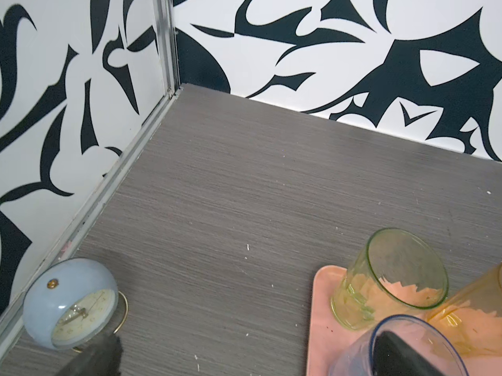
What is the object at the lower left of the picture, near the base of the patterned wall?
It is a light blue clock with a rounded body.
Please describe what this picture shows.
The picture shows a grey wood-grain surface bordered by black-and-white patterned panels, with a light blue clock at the lower left and several transparent coloured cups on a pink tray at the lower right.
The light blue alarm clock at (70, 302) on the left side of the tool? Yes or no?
Yes.
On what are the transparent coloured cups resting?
The cups are resting on a pink tray.
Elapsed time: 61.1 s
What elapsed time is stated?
The stated elapsed time is 61.1 s.
